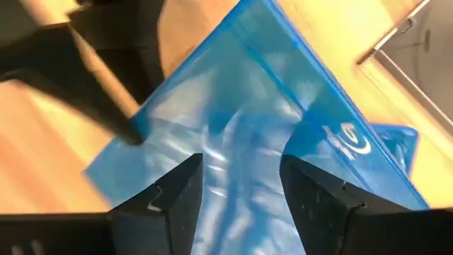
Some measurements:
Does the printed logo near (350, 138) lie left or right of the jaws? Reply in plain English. It's right for the printed logo near (350, 138).
